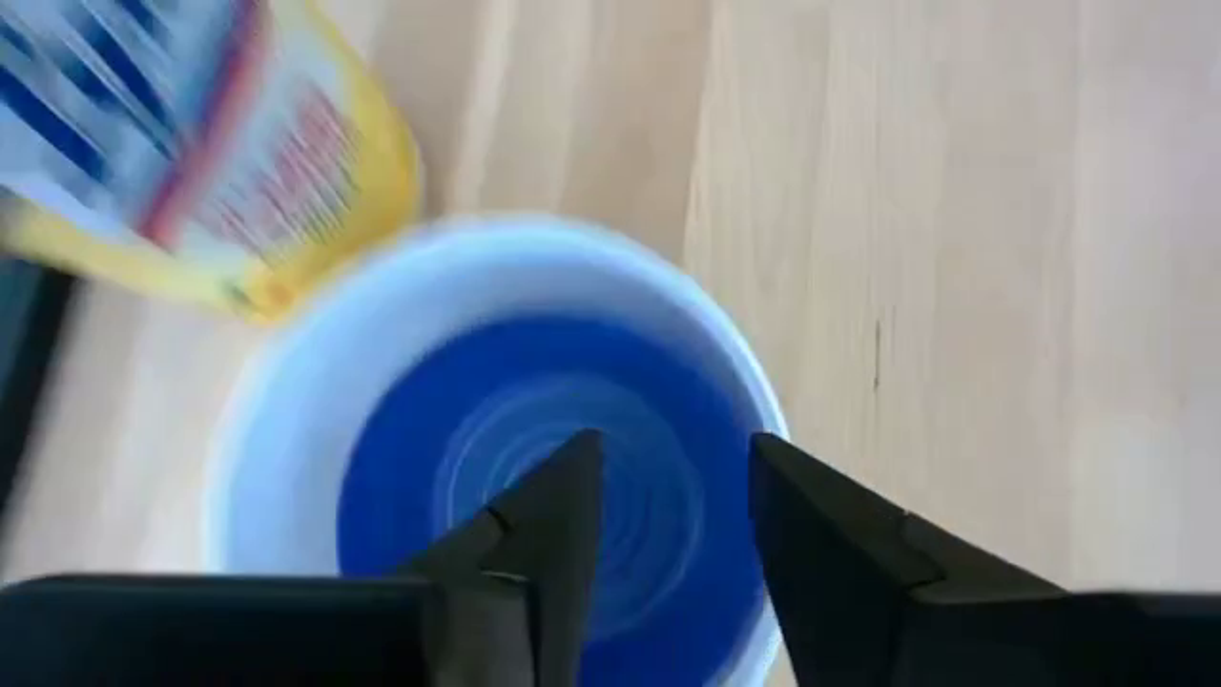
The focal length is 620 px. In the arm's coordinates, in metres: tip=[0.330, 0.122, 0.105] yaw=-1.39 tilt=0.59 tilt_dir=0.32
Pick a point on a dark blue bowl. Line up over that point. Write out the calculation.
Dark blue bowl: pixel (659, 445)
Where the gripper would land: (675, 474)
Error right in the image ≈ -0.005 m
Error up in the image ≈ 0.010 m
Image right, in the arm's axes = (cos(yaw), sin(yaw)) = (cos(-1.39), sin(-1.39)) = (0.180, -0.984)
Image up, in the arm's axes = (-sin(yaw), cos(yaw)) = (0.984, 0.180)
Move = error right × image right + error up × image up = -0.005 × (0.180, -0.984) + 0.010 × (0.984, 0.180) = (0.009, 0.007) m
New position = tip + move = (0.330, 0.122) + (0.009, 0.007) = (0.339, 0.129) m
Distance to move = √(0.009² + 0.007²) = 0.011 m
Lined up already (within 0.02 m)? 0.011 < 0.02, so yes
